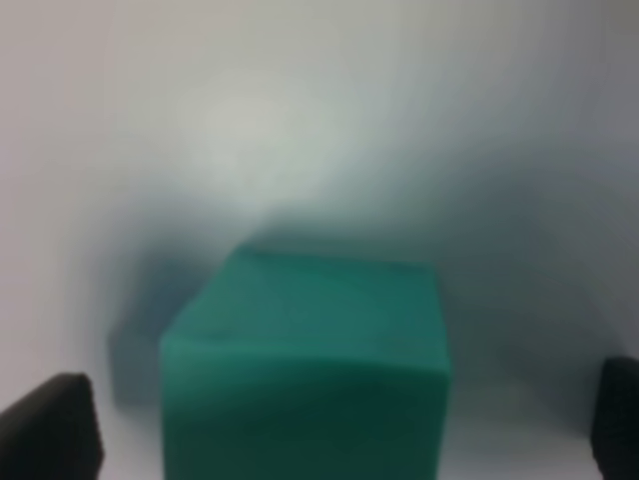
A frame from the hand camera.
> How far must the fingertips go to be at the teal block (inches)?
The teal block is 1.6 in away.
